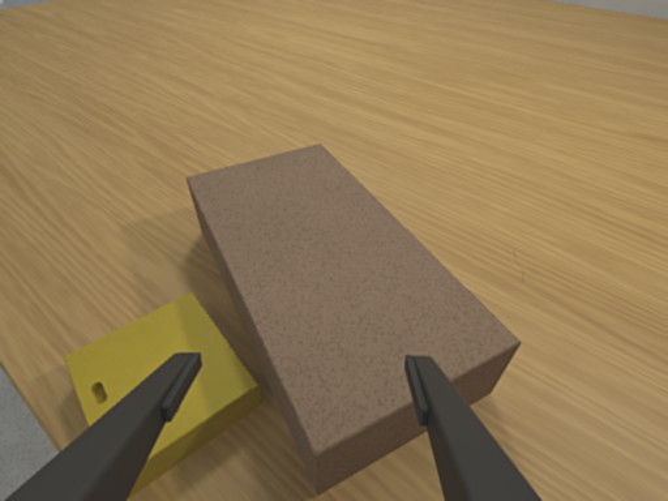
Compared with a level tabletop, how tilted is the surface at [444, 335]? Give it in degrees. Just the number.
0
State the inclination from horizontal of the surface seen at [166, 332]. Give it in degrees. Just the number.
0
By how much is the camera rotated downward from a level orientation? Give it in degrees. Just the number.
44
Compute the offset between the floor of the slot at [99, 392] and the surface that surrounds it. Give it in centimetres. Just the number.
0.5
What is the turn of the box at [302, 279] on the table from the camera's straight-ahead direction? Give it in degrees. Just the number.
28
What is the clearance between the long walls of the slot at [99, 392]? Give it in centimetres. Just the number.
0.5
